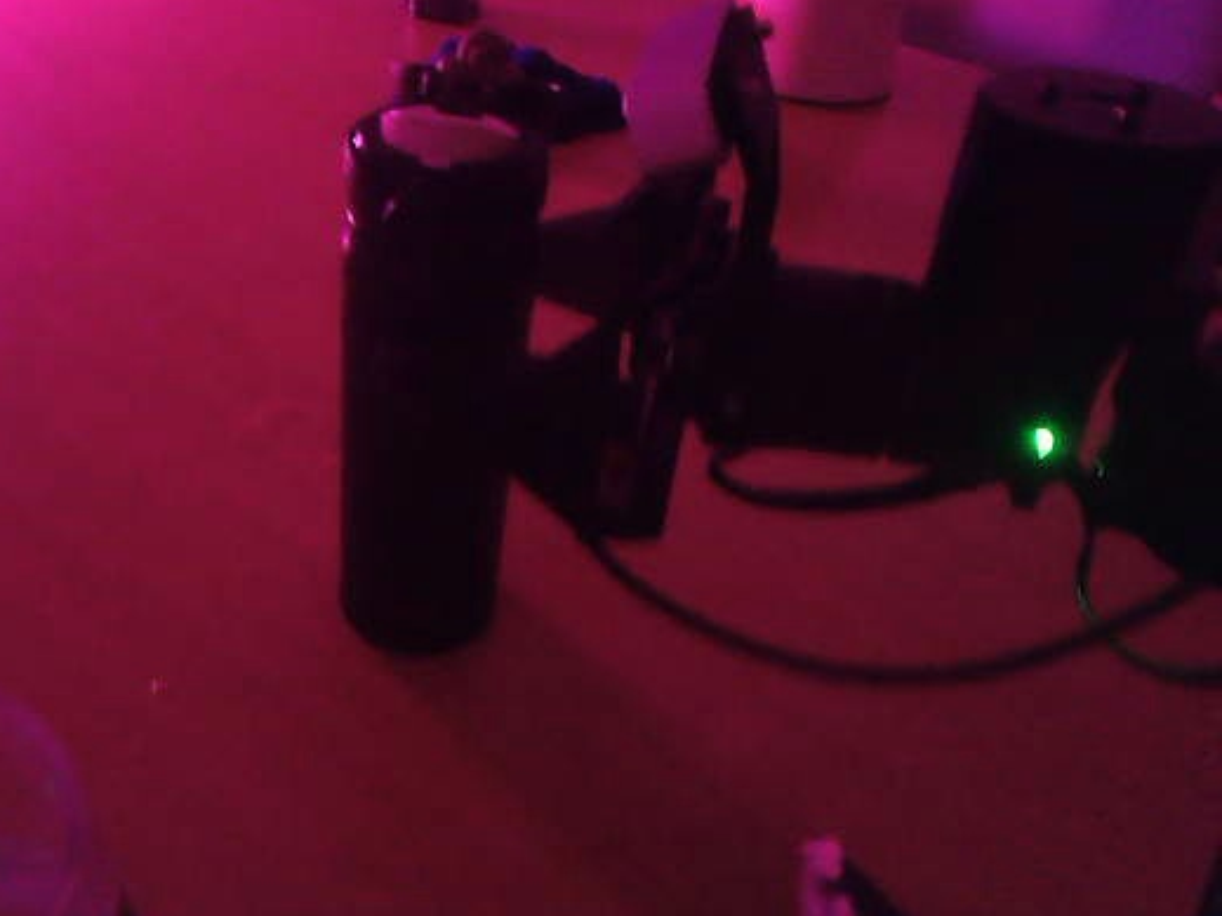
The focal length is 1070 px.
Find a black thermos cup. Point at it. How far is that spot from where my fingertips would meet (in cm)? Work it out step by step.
Where the fingertips would meet: pixel (384, 862), depth ≈ 9.5 cm
Black thermos cup: pixel (446, 189), depth ≈ 30.8 cm
Ahead = object depth − fingertip depth = 30.8 − 9.5 = 21.3 cm
Right of the fingertips ≈ -0.3 cm
Down from the fingertips ≈ -10.8 cm
Total distance = √(ahead² + right² + down²) = √(21.3² + (-0.3)² + (-10.8)²) = 23.9 cm
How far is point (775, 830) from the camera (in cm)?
38.1
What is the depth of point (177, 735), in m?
0.393
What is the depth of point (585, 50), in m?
1.013
